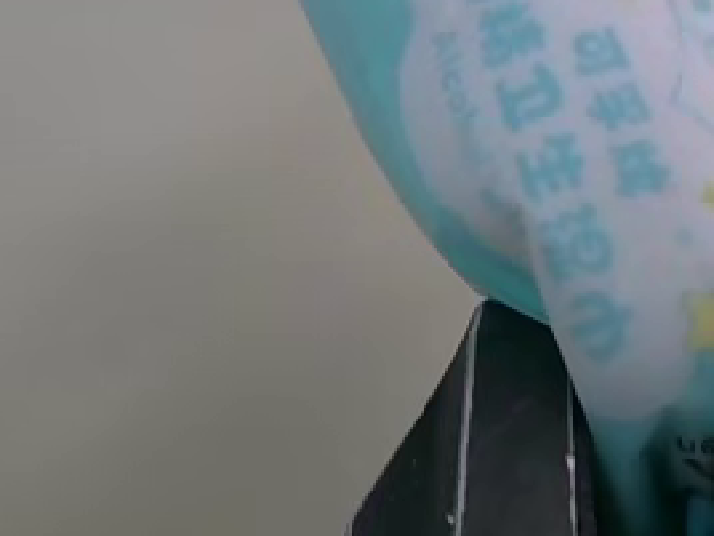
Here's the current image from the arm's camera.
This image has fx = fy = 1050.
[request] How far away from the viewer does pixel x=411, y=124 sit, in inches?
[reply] 3 inches.
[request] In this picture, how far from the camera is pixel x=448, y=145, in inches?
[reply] 3 inches.
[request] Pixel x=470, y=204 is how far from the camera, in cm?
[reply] 7 centimeters.
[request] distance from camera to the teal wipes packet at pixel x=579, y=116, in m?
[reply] 0.06 meters.
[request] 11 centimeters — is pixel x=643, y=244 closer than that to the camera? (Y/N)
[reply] Y.
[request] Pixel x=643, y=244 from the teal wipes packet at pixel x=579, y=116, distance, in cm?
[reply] 1 centimeter.
